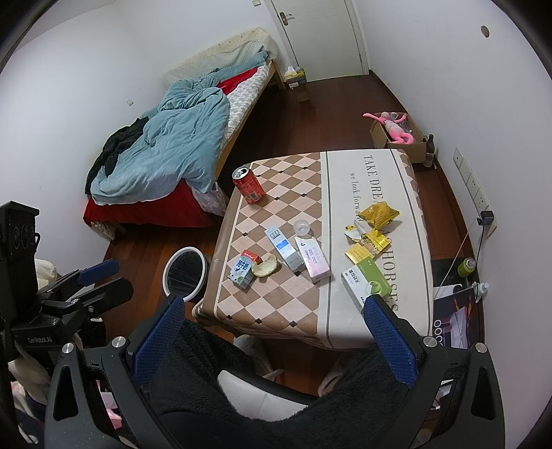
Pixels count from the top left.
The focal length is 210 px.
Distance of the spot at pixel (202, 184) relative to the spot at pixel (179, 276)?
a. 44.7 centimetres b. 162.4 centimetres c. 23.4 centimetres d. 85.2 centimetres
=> a. 44.7 centimetres
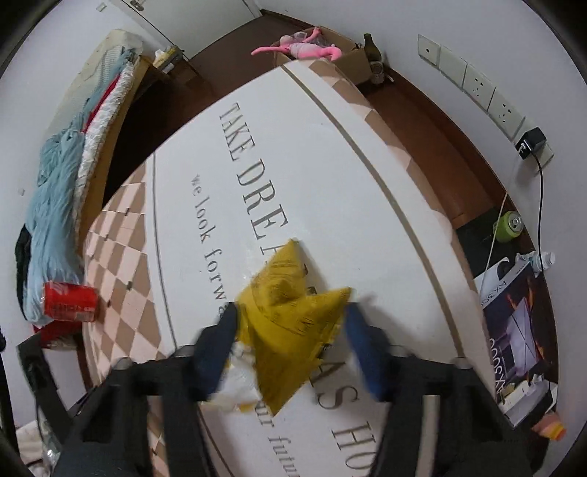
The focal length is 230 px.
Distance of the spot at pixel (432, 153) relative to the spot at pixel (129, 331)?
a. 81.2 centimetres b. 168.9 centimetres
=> a. 81.2 centimetres
